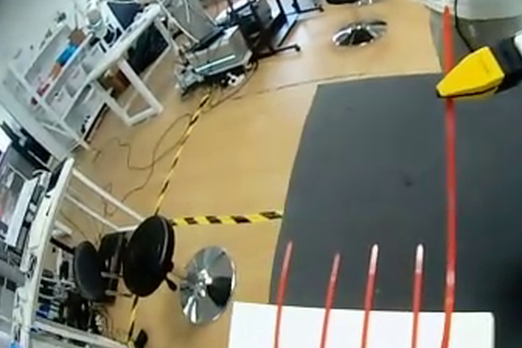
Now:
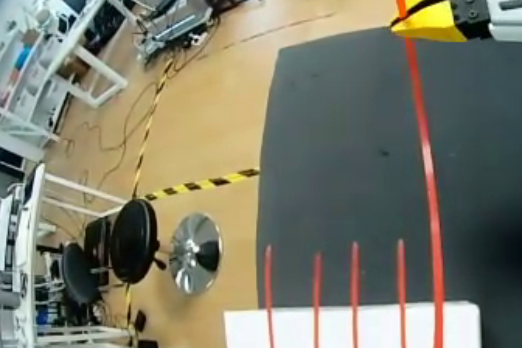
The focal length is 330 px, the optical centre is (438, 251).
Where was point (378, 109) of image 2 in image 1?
[406, 144]
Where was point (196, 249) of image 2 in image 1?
[209, 280]
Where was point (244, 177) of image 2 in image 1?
[265, 219]
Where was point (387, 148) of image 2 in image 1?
[412, 179]
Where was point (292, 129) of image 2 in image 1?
[323, 155]
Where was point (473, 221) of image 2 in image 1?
[490, 250]
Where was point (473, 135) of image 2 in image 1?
[493, 173]
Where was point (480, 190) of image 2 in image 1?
[499, 222]
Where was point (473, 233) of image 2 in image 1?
[489, 262]
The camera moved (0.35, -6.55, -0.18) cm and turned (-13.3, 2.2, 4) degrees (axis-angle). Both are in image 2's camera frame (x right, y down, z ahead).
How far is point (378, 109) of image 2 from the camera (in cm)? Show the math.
In image 1: (406, 144)
Lens distortion: too large to triangulate
Depth by eye ≈ 44.9 cm
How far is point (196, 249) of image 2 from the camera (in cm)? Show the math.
In image 1: (209, 280)
Lens distortion: too large to triangulate
Depth by eye ≈ 120.3 cm
